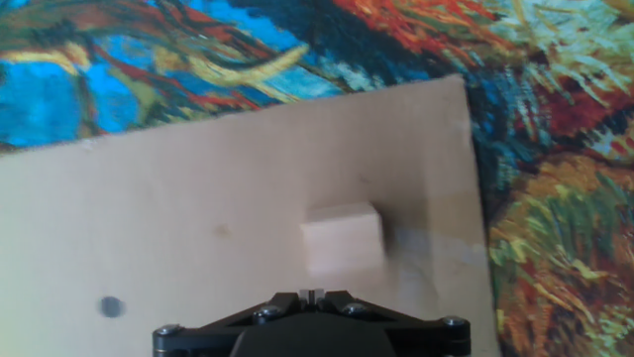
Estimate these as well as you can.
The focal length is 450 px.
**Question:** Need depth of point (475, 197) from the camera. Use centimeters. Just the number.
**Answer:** 41.4

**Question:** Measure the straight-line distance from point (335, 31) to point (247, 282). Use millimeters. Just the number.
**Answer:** 242

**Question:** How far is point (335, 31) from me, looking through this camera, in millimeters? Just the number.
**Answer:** 401

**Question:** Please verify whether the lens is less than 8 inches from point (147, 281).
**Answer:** No.

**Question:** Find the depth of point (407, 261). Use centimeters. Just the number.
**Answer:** 41.7

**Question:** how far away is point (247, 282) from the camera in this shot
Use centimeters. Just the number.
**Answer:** 41.3

